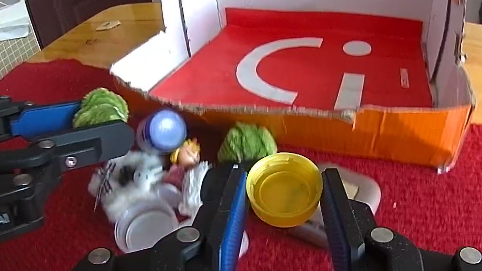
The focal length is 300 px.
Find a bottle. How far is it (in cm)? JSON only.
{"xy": [162, 129], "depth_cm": 17.2}
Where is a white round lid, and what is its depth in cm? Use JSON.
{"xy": [144, 226], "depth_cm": 15.6}
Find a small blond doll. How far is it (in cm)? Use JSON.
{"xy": [187, 154], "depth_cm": 18.9}
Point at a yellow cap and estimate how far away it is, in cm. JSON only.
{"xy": [285, 192], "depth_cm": 11.5}
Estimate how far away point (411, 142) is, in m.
0.17
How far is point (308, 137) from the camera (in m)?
0.19
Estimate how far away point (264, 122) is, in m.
0.18
